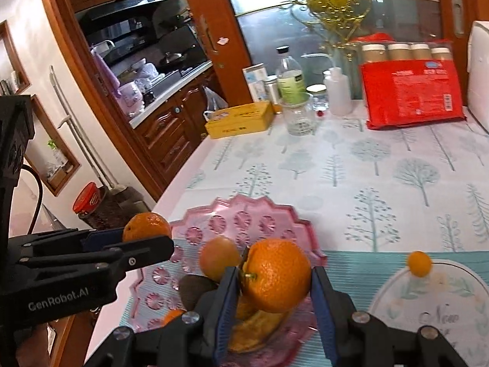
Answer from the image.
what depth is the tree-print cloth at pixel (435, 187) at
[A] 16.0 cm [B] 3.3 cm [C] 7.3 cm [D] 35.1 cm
[D] 35.1 cm
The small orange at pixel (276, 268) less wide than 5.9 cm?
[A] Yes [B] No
[A] Yes
